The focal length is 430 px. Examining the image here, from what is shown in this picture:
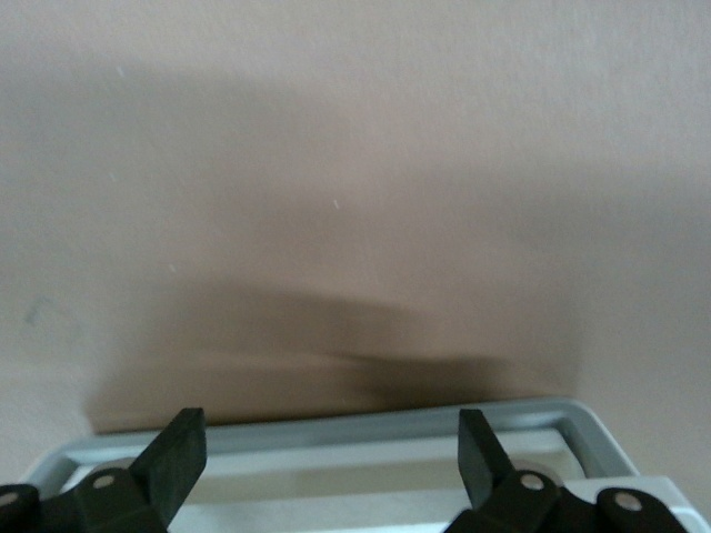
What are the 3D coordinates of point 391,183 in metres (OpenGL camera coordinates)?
(0.013, 0.036, -0.177)

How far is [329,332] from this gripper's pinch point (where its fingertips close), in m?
0.055

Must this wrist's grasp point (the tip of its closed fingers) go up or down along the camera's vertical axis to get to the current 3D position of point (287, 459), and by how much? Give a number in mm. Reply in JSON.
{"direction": "down", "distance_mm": 31}

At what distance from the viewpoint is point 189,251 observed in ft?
0.629

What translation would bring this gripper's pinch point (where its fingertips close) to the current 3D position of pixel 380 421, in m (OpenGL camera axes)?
(0.021, -0.015, -0.056)

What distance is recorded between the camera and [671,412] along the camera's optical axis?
0.740ft

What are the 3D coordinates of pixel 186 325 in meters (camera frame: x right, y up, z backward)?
(-0.084, -0.027, -0.209)

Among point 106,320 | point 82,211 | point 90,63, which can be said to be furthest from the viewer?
point 106,320

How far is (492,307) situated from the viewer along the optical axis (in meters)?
0.201

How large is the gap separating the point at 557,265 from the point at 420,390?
0.091 metres

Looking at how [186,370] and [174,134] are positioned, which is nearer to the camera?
[174,134]

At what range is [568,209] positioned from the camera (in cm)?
17.9

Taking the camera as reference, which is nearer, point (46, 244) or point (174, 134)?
point (174, 134)

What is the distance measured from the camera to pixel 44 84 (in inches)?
6.43

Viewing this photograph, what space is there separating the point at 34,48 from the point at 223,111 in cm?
7.1

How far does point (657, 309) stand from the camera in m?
0.199

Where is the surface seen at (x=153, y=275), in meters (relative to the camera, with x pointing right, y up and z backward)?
(-0.095, -0.002, -0.198)

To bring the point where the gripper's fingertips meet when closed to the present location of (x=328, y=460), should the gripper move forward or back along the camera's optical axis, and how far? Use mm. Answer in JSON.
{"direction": "forward", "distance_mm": 46}

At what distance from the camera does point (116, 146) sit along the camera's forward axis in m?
0.173

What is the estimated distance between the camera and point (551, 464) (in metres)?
0.199

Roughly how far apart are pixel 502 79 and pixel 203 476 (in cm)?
22.0

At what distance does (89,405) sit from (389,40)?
0.773 feet

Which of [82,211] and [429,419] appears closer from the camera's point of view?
[82,211]

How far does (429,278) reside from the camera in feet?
0.640

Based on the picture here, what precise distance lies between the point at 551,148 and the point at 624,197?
0.039 m

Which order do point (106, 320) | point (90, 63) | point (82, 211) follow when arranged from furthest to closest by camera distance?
point (106, 320) > point (82, 211) > point (90, 63)

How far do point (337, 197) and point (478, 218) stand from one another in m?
0.060
